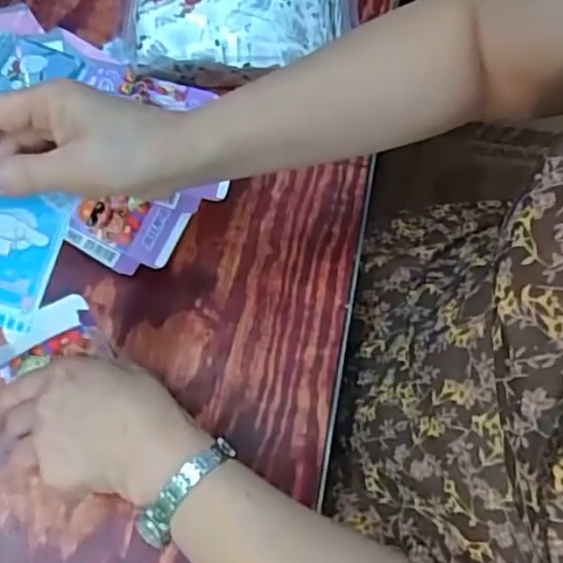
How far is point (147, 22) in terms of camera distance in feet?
1.887

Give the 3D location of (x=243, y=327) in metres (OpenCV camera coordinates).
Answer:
(-0.030, 0.035, 0.513)

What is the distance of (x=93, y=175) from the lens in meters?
0.353

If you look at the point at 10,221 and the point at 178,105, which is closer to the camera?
the point at 10,221

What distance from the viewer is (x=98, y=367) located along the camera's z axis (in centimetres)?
41.6

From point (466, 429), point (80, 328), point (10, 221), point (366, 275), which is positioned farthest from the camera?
point (366, 275)

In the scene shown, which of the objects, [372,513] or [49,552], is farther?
[372,513]

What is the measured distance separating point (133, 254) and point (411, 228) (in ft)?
0.798

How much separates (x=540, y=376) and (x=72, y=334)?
33.0 centimetres

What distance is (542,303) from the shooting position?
287 mm

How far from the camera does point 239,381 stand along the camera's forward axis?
0.504 metres

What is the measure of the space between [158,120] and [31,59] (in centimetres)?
30.5

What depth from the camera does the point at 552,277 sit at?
283 millimetres

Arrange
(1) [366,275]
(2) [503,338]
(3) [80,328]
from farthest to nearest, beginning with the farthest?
1. (1) [366,275]
2. (3) [80,328]
3. (2) [503,338]

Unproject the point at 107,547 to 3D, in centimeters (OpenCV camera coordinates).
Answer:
(-11.8, 17.8, 46.1)

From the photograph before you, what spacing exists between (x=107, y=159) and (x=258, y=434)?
236mm

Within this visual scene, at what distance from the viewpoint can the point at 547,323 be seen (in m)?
0.285

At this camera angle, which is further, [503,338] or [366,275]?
[366,275]

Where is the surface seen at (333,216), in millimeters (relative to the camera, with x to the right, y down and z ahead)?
(42, -54, 545)

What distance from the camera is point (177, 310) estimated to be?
528 millimetres

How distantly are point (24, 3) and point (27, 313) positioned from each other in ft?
1.364

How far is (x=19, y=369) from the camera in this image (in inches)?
18.21

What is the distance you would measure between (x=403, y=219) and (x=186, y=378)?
236mm
